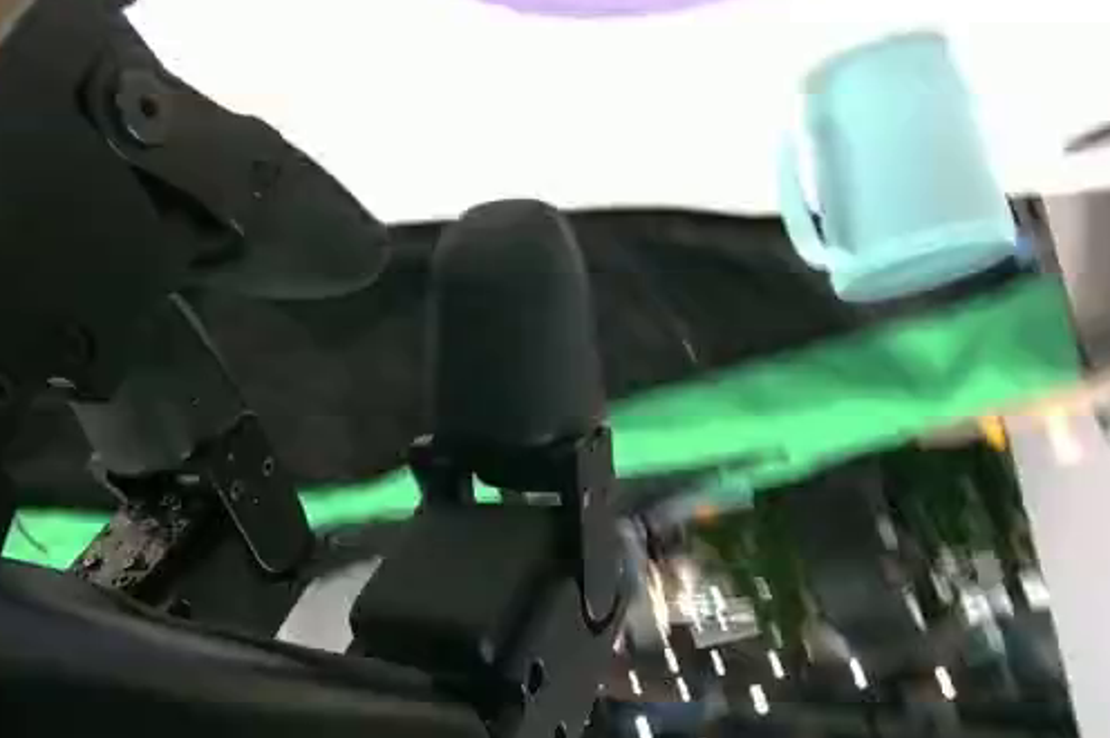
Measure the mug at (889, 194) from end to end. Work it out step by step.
Real size ≈ 12.1 cm
Opposite edges: (840, 55), (923, 291)
Apparent size = √((923 - 840)² + (291 - 55)²) = 250 px
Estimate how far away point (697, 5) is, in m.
0.276
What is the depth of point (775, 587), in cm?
359.2
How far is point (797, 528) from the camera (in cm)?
227.7
